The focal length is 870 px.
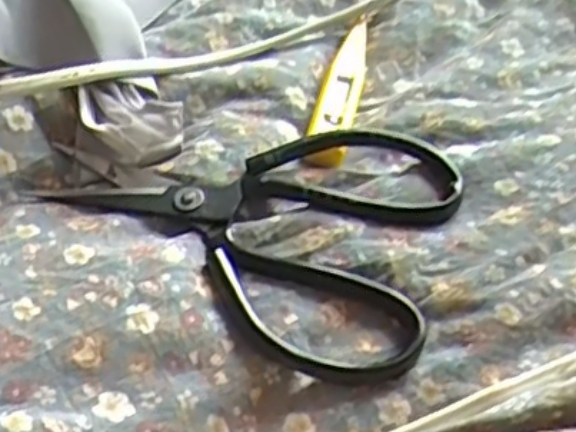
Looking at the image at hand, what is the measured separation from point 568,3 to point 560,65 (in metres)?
0.055

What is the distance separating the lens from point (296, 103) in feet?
1.341

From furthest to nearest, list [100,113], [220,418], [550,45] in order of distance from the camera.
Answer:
[550,45], [100,113], [220,418]

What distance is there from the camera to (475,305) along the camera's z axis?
0.320 metres

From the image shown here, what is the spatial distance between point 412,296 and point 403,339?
0.020 meters

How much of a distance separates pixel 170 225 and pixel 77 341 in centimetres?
6.7

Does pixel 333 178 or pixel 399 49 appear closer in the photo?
pixel 333 178

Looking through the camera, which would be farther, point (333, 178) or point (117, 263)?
point (333, 178)

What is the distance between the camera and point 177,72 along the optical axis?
40.3 centimetres

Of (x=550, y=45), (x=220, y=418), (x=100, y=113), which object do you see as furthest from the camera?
(x=550, y=45)

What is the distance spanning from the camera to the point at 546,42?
441mm

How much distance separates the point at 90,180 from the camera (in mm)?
372

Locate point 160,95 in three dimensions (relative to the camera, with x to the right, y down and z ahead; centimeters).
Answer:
(-5.7, -5.4, 39.0)

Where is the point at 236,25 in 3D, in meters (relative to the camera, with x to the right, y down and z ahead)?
(-0.026, -0.096, 0.435)

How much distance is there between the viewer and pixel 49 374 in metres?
0.301

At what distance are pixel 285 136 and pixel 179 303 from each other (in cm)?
10.8

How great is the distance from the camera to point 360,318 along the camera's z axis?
0.328 metres

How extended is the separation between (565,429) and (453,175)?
0.407 ft

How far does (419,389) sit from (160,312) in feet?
0.321

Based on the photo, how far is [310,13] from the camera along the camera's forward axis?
0.469 metres

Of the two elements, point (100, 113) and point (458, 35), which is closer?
point (100, 113)

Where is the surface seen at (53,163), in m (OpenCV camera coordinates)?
(-0.102, -0.023, 0.377)

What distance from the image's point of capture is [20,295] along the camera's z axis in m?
0.315
